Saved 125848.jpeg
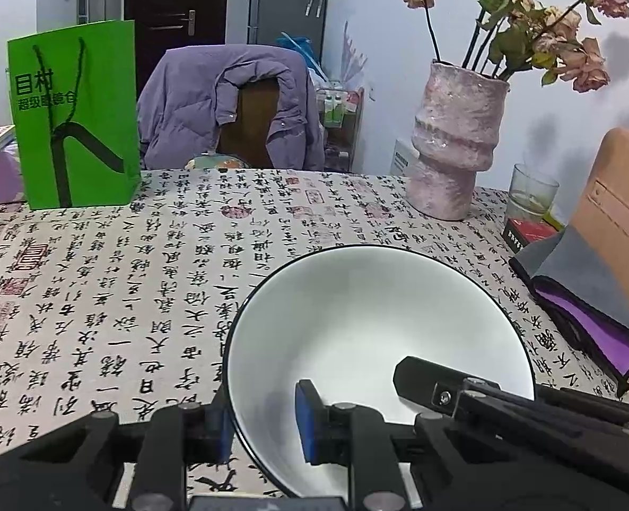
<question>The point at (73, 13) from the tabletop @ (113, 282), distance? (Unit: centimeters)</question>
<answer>338.3</answer>
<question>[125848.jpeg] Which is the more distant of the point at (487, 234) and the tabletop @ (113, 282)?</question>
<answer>point at (487, 234)</answer>
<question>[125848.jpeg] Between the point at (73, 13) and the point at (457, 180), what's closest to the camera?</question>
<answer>point at (457, 180)</answer>
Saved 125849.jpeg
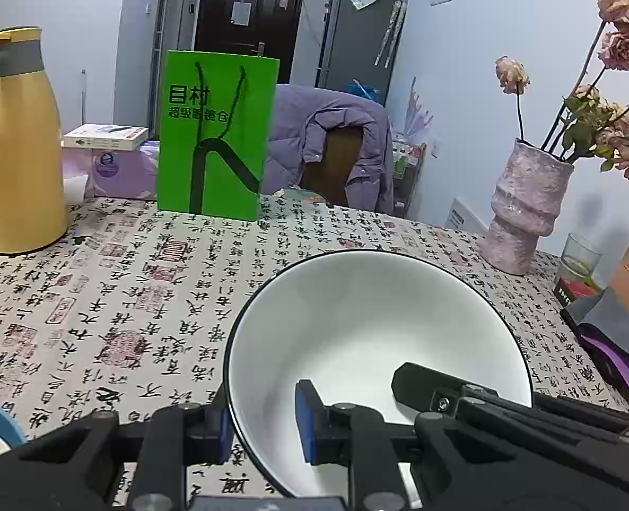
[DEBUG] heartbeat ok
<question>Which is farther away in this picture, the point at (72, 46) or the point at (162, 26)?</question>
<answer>point at (162, 26)</answer>
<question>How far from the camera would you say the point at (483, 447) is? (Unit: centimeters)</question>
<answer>7.9</answer>
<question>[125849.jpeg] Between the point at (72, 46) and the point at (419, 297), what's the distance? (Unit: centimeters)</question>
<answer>306.6</answer>
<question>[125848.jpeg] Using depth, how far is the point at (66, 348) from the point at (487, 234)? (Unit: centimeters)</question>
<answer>60.7</answer>
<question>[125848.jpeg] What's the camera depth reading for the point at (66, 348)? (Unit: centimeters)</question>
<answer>30.7</answer>
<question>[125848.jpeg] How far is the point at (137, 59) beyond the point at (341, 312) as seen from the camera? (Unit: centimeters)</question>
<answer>381.9</answer>
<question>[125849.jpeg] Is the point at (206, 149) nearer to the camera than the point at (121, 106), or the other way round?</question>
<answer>point at (206, 149)</answer>
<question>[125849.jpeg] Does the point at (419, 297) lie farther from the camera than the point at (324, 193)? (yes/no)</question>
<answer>no</answer>
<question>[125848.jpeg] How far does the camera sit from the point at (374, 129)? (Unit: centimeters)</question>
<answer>188.4</answer>
